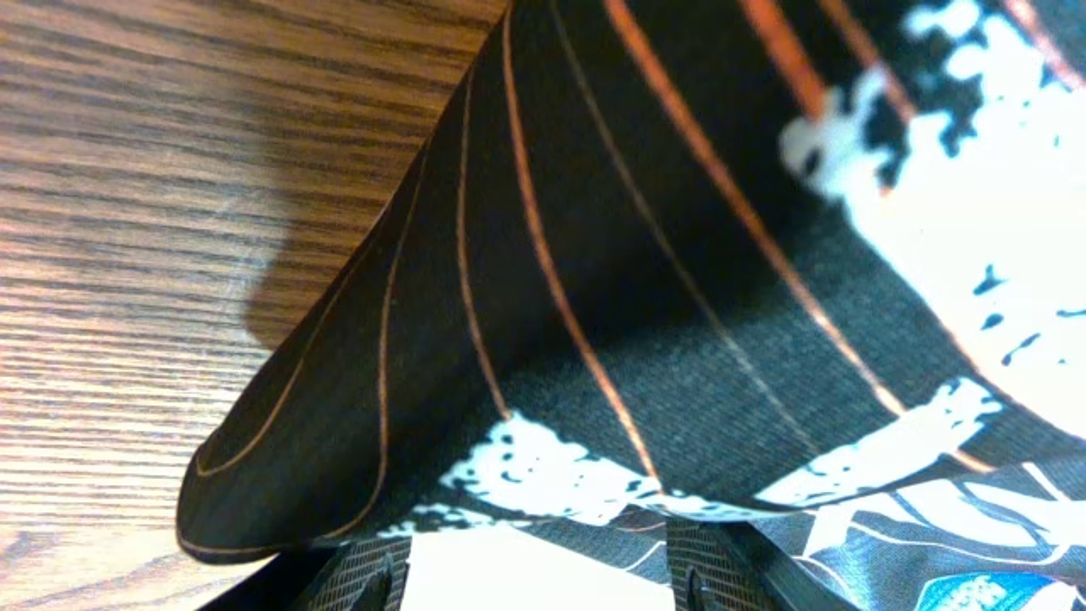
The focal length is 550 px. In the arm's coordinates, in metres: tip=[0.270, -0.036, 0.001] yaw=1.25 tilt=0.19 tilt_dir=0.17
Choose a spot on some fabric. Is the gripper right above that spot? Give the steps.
Fabric: at (582, 265)
Spot straight below the gripper: (534, 446)
Error right in the image ≈ 0.003 m
Error up in the image ≈ 0.055 m
Image right, in the arm's axes = (cos(yaw), sin(yaw)) = (cos(1.25), sin(1.25)) = (0.315, 0.949)
Image up, in the arm's axes = (-sin(yaw), cos(yaw)) = (-0.949, 0.315)
Move = error right × image right + error up × image up = 0.003 × (0.315, 0.949) + 0.055 × (-0.949, 0.315) = (-0.051, 0.020) m
Target = tip + move = (0.270, -0.036) + (-0.051, 0.020) = (0.219, -0.016) m
Length of the move = √((-0.051)² + 0.020²) = 0.055 m
Lined up (within 0.02 m)? 0.055 ≥ 0.02, so no
